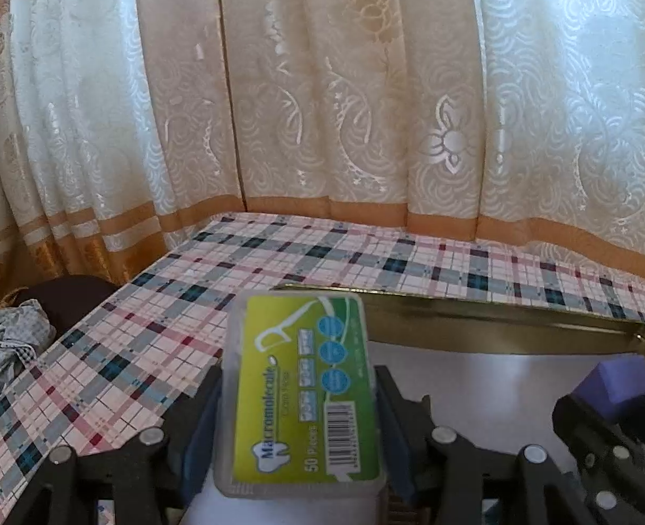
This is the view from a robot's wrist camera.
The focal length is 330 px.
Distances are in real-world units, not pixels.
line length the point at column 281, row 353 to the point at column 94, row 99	539 millimeters
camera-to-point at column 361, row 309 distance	124 millimeters
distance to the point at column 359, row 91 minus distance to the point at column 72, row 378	123 millimeters
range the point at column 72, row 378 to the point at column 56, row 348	59 millimeters
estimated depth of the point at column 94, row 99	382 millimeters
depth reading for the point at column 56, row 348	225 millimeters
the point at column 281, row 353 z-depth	106 millimeters
